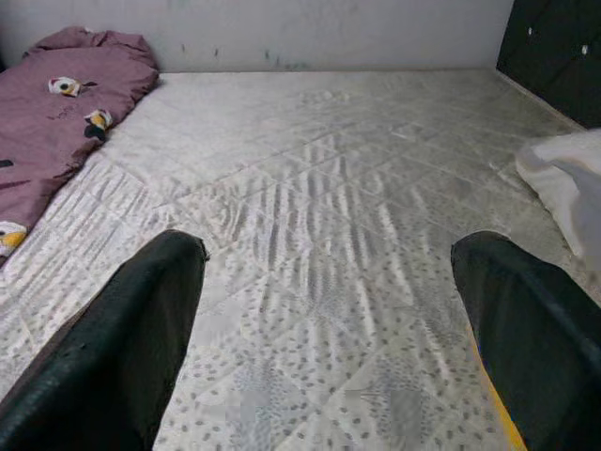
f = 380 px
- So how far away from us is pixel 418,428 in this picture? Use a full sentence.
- The camera sees pixel 418,428 at a depth of 40.2cm.
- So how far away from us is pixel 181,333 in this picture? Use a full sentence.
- The camera sees pixel 181,333 at a depth of 8.6cm.
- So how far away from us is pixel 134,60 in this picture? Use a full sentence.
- The camera sees pixel 134,60 at a depth of 129.5cm.
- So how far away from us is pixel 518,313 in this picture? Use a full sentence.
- The camera sees pixel 518,313 at a depth of 7.6cm.
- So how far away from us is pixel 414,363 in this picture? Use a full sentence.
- The camera sees pixel 414,363 at a depth of 46.3cm.
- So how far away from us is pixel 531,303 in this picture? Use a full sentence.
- The camera sees pixel 531,303 at a depth of 7.2cm.
